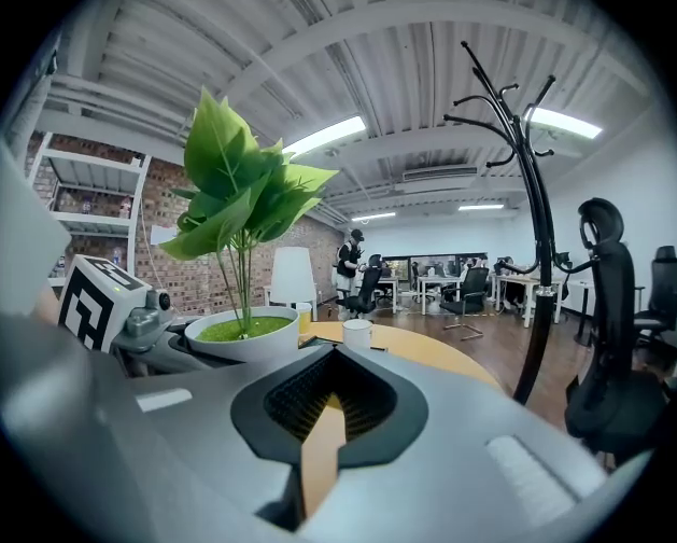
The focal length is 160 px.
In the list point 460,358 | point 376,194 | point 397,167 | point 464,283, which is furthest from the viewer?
point 376,194

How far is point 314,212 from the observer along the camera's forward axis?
4.197 metres

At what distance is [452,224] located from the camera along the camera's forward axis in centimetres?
437.0

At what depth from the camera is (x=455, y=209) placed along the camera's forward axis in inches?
162.82

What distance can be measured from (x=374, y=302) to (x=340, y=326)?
1.746m

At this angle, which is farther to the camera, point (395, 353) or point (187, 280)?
point (187, 280)

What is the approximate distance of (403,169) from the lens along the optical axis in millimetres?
2904

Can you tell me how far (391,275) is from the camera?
4232 mm

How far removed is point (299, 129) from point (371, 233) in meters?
3.981

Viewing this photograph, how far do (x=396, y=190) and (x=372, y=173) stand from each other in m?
0.602

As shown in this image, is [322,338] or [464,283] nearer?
[322,338]

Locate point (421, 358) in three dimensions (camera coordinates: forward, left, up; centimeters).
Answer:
(47.3, -27.1, -28.4)

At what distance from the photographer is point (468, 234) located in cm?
421.3

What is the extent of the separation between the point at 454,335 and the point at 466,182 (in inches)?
111.76

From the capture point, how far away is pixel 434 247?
15.458ft

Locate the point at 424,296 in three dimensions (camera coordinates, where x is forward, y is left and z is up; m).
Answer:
(3.181, -1.781, -0.529)

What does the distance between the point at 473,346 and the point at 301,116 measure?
12.212 feet

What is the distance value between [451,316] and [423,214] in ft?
10.186

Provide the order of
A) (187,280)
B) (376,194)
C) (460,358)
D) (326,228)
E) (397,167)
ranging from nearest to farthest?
(460,358)
(187,280)
(397,167)
(376,194)
(326,228)

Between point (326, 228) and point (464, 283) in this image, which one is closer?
point (464, 283)

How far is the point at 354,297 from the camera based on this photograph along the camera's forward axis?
2556 millimetres

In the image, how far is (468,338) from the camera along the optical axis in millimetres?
1921

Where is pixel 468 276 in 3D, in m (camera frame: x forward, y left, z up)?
(2.198, -2.036, -0.084)
